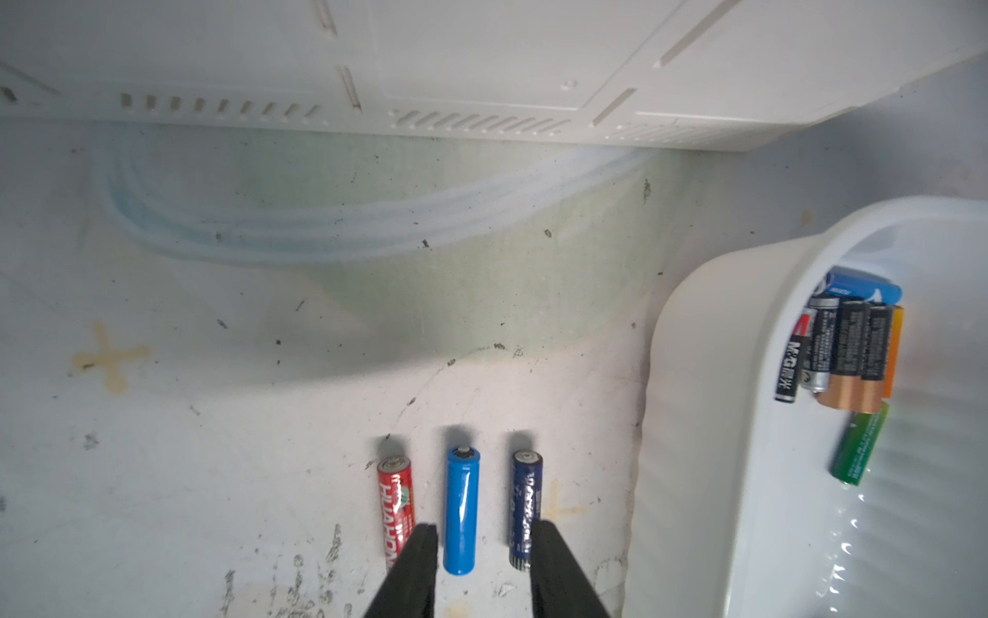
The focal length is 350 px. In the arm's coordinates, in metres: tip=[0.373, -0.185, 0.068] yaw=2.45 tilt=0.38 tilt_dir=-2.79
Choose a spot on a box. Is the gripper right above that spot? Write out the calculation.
Box: at (694, 401)
Where the gripper would land: (459, 433)
Error right in the picture ≈ 0.077 m
Error up in the picture ≈ 0.023 m
Picture right, in the arm's axes = (cos(yaw), sin(yaw)) = (cos(2.45), sin(2.45)) = (-0.770, 0.638)
Picture up, in the arm's axes = (-sin(yaw), cos(yaw)) = (-0.638, -0.770)
Move = error right × picture right + error up × picture up = 0.077 × (-0.770, 0.638) + 0.023 × (-0.638, -0.770) = (-0.074, 0.031) m
New position = tip + move = (0.373, -0.185) + (-0.074, 0.031) = (0.299, -0.154) m
Distance to move = √((-0.074)² + 0.031²) = 0.080 m
Lined up (within 0.02 m)? 0.080 ≥ 0.02, so no
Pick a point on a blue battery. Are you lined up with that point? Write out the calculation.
Blue battery: at (461, 509)
Where the gripper would land: (459, 433)
Error right in the picture ≈ 0.000 m
Error up in the picture ≈ -0.026 m
Picture right, in the arm's axes = (cos(yaw), sin(yaw)) = (cos(2.45), sin(2.45)) = (-0.770, 0.638)
Picture up, in the arm's axes = (-sin(yaw), cos(yaw)) = (-0.638, -0.770)
Move = error right × picture right + error up × picture up = 0.000 × (-0.770, 0.638) + (-0.026) × (-0.638, -0.770) = (0.017, 0.020) m
New position = tip + move = (0.373, -0.185) + (0.017, 0.020) = (0.390, -0.165) m
Distance to move = √(0.017² + 0.020²) = 0.026 m
Lined up (within 0.02 m)? 0.026 ≥ 0.02, so no
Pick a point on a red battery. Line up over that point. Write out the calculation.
Red battery: at (396, 498)
Where the gripper would land: (459, 433)
Error right in the picture ≈ -0.027 m
Error up in the picture ≈ -0.018 m
Picture right, in the arm's axes = (cos(yaw), sin(yaw)) = (cos(2.45), sin(2.45)) = (-0.770, 0.638)
Picture up, in the arm's axes = (-sin(yaw), cos(yaw)) = (-0.638, -0.770)
Move = error right × picture right + error up × picture up = -0.027 × (-0.770, 0.638) + (-0.018) × (-0.638, -0.770) = (0.032, -0.003) m
New position = tip + move = (0.373, -0.185) + (0.032, -0.003) = (0.405, -0.188) m
Distance to move = √(0.032² + (-0.003)²) = 0.032 m
Lined up before the move (within 0.02 m)? 0.032 ≥ 0.02, so no
